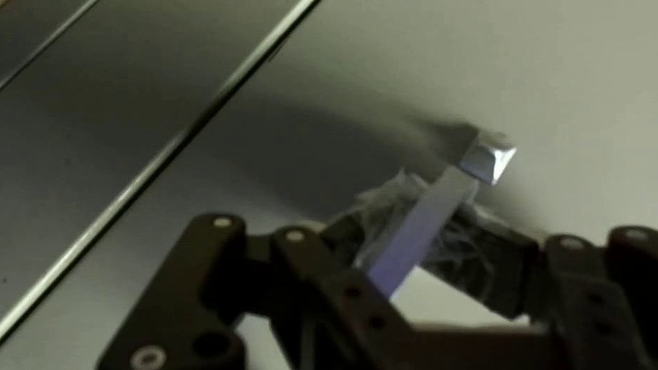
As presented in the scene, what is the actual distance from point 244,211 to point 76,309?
6.5 centimetres

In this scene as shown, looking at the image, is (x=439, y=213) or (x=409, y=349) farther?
(x=439, y=213)

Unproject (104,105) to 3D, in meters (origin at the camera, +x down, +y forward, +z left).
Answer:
(-0.032, 0.202, 0.090)

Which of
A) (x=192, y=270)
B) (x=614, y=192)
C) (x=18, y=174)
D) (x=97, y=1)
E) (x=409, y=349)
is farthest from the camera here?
(x=97, y=1)

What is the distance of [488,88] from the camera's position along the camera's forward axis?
0.188 metres

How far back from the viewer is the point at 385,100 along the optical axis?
191 millimetres

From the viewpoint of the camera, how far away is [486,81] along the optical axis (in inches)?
7.46

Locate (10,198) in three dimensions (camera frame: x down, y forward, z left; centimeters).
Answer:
(0.5, 18.9, 12.0)

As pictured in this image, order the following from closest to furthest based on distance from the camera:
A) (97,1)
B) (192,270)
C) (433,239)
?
(192,270) < (433,239) < (97,1)

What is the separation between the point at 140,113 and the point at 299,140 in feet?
0.214

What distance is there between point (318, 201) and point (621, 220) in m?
0.095

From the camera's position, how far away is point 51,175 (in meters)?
0.192

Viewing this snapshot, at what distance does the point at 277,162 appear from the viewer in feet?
0.608

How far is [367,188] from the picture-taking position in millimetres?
178

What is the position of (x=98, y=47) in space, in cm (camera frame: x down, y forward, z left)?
(-5.9, 21.4, 9.8)

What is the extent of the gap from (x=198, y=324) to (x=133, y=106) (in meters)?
0.134

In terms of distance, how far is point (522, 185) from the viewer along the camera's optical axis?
0.568 ft

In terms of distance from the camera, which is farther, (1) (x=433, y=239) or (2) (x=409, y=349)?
(1) (x=433, y=239)

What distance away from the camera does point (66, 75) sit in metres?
0.210

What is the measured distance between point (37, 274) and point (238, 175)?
0.078 m

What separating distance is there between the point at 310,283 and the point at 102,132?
0.130 meters

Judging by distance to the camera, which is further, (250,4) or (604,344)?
(250,4)

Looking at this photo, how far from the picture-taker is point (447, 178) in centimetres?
15.3
